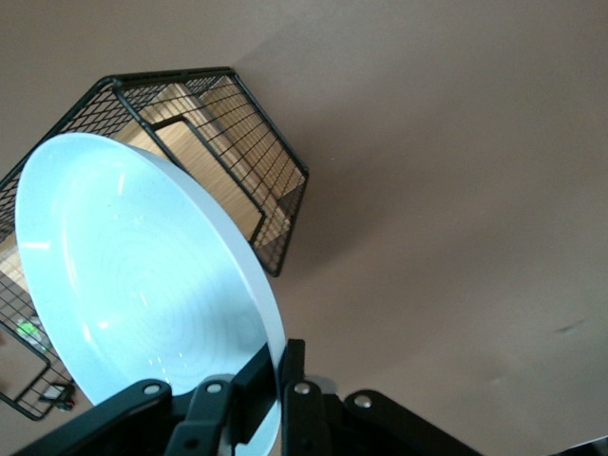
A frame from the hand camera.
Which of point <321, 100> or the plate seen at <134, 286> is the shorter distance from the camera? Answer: the plate seen at <134, 286>
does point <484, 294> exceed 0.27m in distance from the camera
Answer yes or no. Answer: yes
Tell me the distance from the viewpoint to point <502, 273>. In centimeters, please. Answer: 50.0cm
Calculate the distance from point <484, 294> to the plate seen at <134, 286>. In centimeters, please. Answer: 47.4cm
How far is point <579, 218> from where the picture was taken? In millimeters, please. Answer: 458mm
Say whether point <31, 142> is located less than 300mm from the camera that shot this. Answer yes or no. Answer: no
